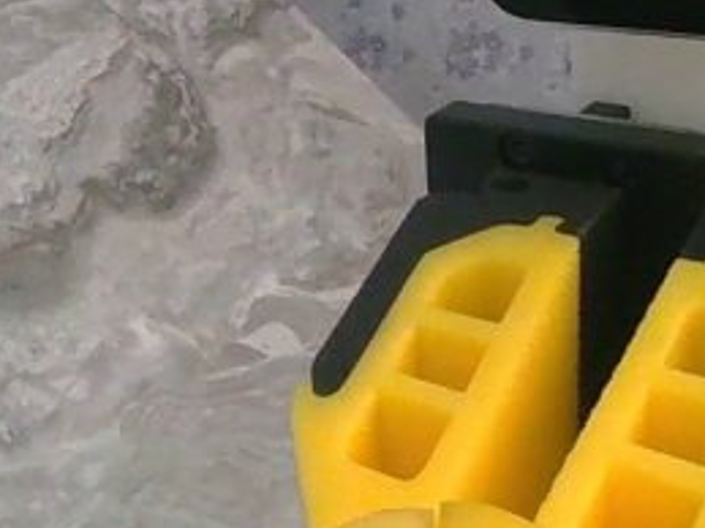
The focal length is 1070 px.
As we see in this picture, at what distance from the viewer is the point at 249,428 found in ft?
1.629

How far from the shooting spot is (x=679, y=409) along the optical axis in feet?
0.353

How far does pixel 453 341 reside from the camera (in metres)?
0.117

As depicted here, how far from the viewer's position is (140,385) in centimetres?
47.5

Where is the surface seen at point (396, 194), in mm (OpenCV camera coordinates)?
(27, -43, 655)

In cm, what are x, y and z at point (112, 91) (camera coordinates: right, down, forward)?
(-12.6, -9.1, 56.1)

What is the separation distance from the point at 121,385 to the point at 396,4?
0.330m

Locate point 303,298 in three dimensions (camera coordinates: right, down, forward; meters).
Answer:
(-0.025, 0.017, 0.560)

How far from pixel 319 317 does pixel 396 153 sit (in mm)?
158

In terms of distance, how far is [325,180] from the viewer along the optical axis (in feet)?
2.042

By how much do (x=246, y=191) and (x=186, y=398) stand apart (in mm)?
137

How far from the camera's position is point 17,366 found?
44.6 cm

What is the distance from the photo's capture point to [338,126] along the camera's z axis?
0.657 metres

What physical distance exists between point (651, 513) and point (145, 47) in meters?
0.532

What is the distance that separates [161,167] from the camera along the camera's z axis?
0.551 meters

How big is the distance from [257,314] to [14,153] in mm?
138

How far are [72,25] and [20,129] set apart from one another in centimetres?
8.6

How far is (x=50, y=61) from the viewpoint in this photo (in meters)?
0.547
